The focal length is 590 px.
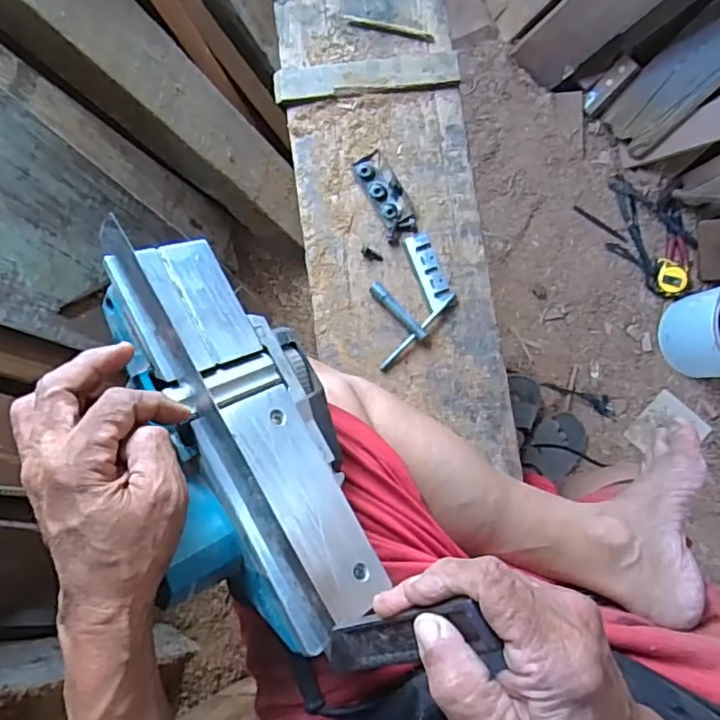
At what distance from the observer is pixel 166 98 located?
2.642ft

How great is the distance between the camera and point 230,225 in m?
1.10

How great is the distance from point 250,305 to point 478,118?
60.9 cm

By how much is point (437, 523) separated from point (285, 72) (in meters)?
0.49

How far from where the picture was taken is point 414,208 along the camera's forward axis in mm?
614

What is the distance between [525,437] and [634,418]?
243mm

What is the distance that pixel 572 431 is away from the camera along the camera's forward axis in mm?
1194

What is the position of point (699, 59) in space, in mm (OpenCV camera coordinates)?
(625, -555, 1093)

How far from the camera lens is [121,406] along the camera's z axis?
0.32 meters

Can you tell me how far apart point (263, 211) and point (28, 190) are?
1.461 ft

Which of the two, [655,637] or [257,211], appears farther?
[257,211]

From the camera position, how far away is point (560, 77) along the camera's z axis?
1.18m

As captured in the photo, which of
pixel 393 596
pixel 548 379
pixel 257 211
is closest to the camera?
pixel 393 596

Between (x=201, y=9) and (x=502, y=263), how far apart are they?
720 millimetres

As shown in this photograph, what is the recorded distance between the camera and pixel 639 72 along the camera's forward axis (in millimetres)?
1158

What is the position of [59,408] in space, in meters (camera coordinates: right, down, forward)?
(-0.166, 0.027, 0.329)

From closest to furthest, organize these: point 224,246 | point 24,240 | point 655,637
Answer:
point 655,637
point 24,240
point 224,246

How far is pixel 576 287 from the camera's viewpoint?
1.24 m

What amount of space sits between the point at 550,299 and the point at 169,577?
1074 mm

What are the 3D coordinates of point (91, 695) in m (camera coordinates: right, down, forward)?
(-0.137, 0.172, 0.304)

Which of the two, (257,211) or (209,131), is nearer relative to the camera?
(209,131)

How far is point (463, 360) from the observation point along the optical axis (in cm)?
60.4

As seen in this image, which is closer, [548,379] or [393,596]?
[393,596]
